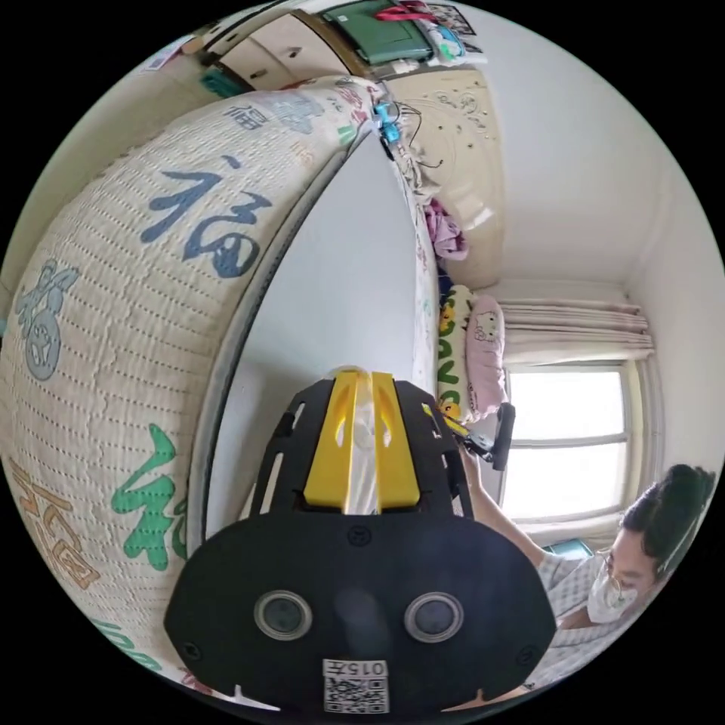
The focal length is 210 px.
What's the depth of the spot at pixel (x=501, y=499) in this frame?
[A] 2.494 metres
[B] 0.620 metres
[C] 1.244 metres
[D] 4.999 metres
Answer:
[C] 1.244 metres
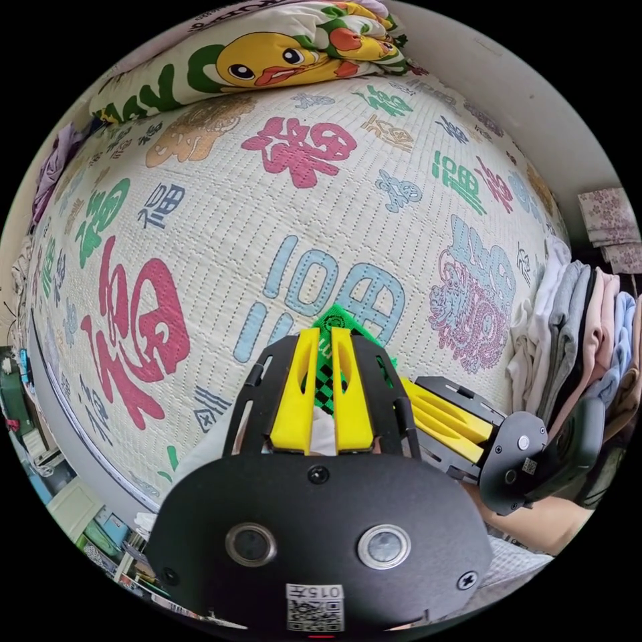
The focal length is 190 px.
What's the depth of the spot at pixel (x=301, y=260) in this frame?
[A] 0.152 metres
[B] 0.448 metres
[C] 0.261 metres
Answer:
[A] 0.152 metres
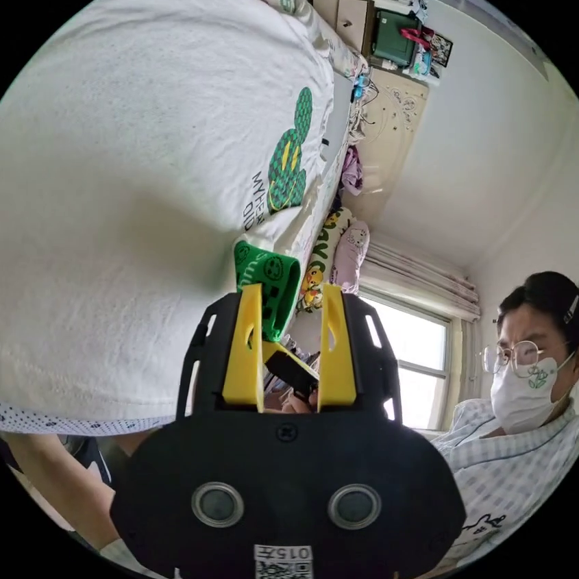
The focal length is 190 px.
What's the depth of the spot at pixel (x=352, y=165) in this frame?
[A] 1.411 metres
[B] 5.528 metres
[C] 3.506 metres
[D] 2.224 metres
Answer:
[A] 1.411 metres
